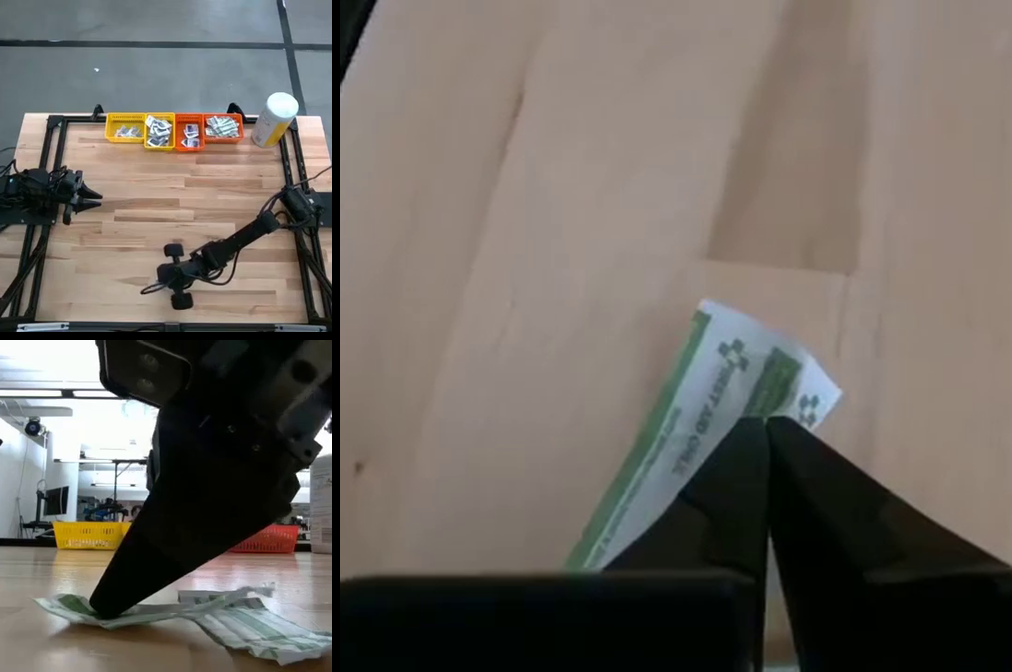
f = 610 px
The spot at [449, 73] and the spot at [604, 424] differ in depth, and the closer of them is the spot at [604, 424].
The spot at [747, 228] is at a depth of 0.122 m.
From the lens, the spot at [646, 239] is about 0.124 m away.
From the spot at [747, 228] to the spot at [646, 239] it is 0.020 m.
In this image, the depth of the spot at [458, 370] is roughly 0.120 m.
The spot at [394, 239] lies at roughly 0.131 m from the camera.
